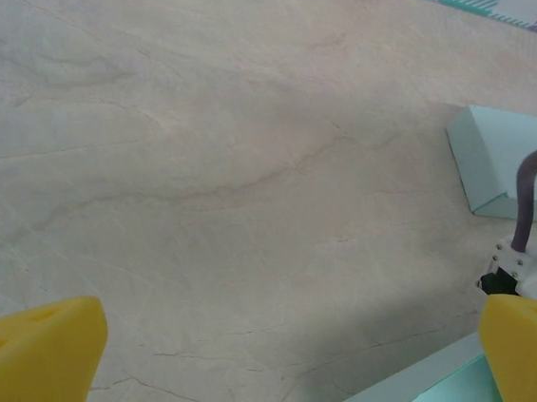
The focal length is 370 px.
side offset from the jaws to the pale teal paper box seen at [489, 140] - 19.1 centimeters to the right
viewer distance to the pale teal paper box seen at [489, 140] - 35.3 centimeters
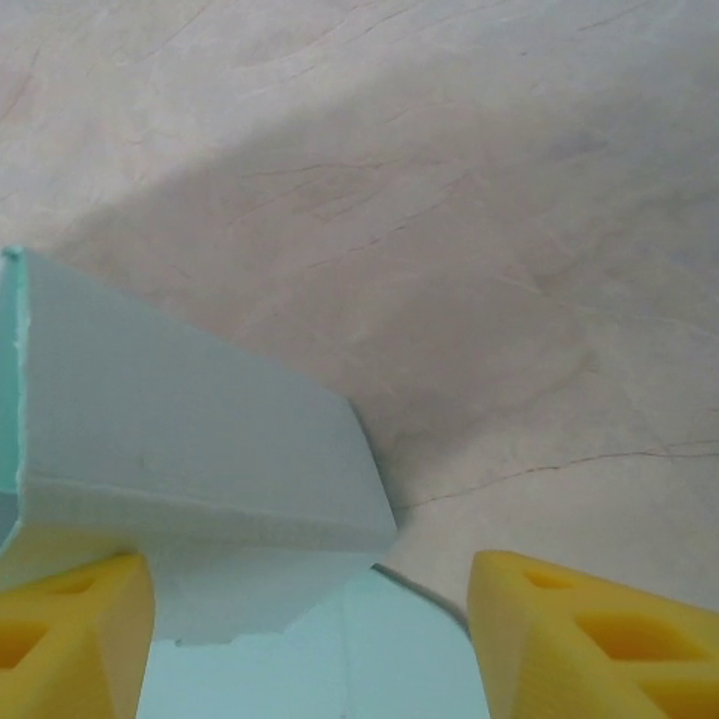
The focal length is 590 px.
side offset from the jaws to the paper box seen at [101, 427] - 3.1 centimeters to the left
viewer distance to the paper box - 8.8 centimeters
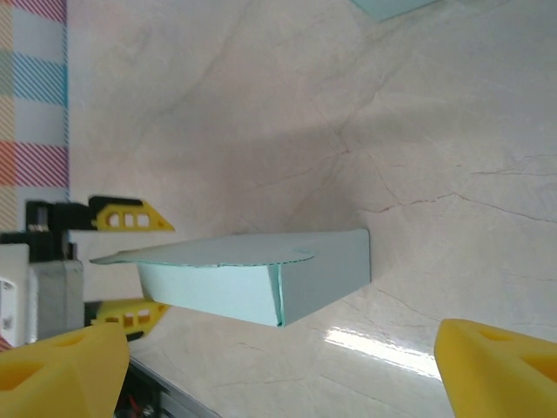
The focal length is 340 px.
side offset from the jaws to the pale teal paper box seen at [267, 279] - 0.5 centimeters to the left
viewer distance to the pale teal paper box seen at [267, 279] - 17.8 centimeters
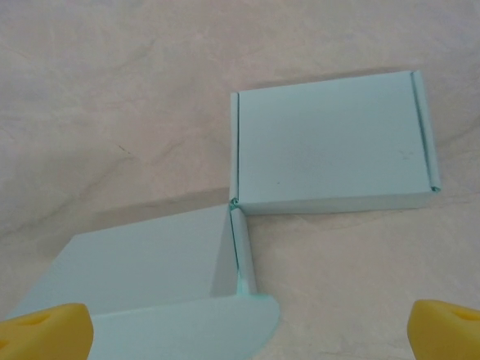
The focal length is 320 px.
side offset from the jaws to the pale teal paper box seen at [340, 145] - 7.3 centimeters to the right
viewer distance to the pale teal paper box seen at [340, 145] - 24.8 centimeters
